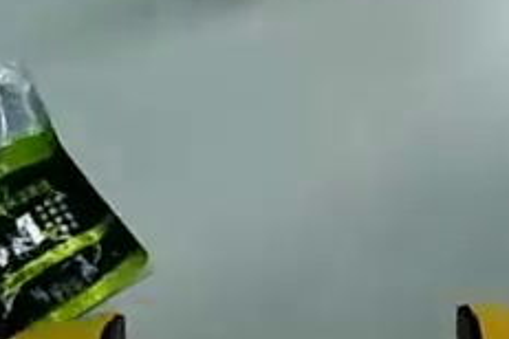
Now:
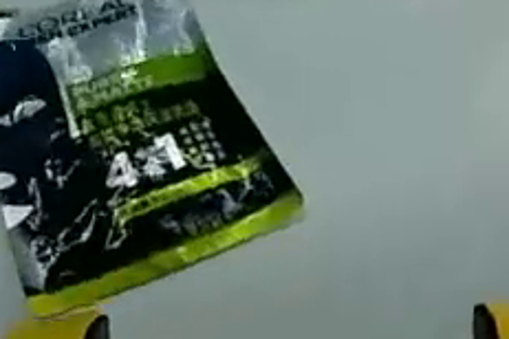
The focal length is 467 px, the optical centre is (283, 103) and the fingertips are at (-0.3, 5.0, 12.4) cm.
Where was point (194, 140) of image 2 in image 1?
[48, 215]
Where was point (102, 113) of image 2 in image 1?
out of view
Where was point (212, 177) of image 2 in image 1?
[68, 246]
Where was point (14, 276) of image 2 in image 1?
out of view
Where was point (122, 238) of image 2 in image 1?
[7, 312]
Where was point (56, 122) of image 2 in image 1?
out of view
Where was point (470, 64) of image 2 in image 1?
[308, 87]
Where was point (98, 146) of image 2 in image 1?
out of view
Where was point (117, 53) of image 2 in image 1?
out of view
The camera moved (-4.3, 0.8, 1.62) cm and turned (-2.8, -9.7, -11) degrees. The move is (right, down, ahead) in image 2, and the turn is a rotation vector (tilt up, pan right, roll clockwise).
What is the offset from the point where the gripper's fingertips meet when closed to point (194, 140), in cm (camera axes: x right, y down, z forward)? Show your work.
Same point in image 1: (48, 215)
Lens distortion: too large to triangulate
Depth ≈ 19.1 cm
Right of the camera = (x − centre x) × depth ÷ focal length = (194 − 283) × 19.1 ÷ 467 = -3.6 cm
Down from the camera = (y − centre y) × depth ÷ focal length = (140 − 103) × 19.1 ÷ 467 = 1.5 cm
Offset = (right, down, depth) − fingertips = (-3.6, 1.5, 19.1) − (-0.3, 5.0, 12.4) = (-3.3, -3.5, 6.7) cm
Would closing now pinch that exact spot? no
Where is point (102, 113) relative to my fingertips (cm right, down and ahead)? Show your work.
Same point in image 1: out of view, so can't triangulate
Depth ≈ 19.1 cm
Right of the camera ≈ -7.8 cm
Down from the camera ≈ 0.4 cm
Offset = (right, down, depth) − fingertips = (-7.8, 0.4, 19.1) − (-0.3, 5.0, 12.4) = (-7.5, -4.6, 6.7) cm
Would closing now pinch that exact spot? no
